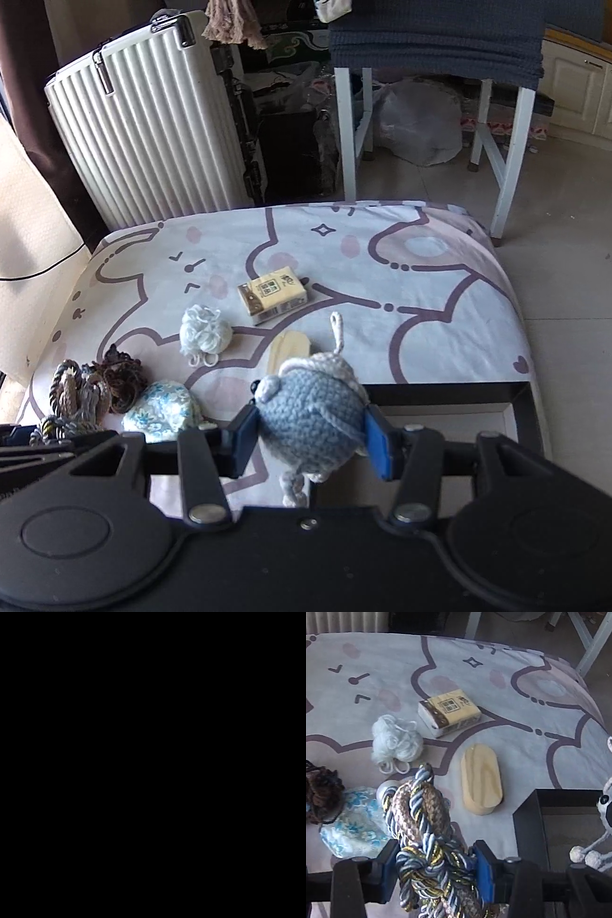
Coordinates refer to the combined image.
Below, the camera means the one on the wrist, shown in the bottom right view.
What's the distance to the patterned sheet at x=319, y=694 from the camera position?
[1] 43.2 centimetres
[2] 76.2 centimetres
1
Planning a pinch grasp on the wooden oval block at x=481, y=781: how wide is it?
[1] 3.0 centimetres
[2] 5.1 centimetres
2
Teleop here, how wide is the pale yarn ball at x=394, y=738 so I can set the jaws?
[1] 6.2 centimetres
[2] 3.6 centimetres
1
distance the black box at x=565, y=825 and the tissue pack at x=449, y=711
[1] 52.2 centimetres
[2] 34.1 centimetres
[3] 22.3 centimetres
[4] 14.6 centimetres
3
Distance from the floral pouch at x=358, y=825 to the patterned sheet at x=319, y=694?
[1] 44.2 centimetres
[2] 24.4 centimetres
2
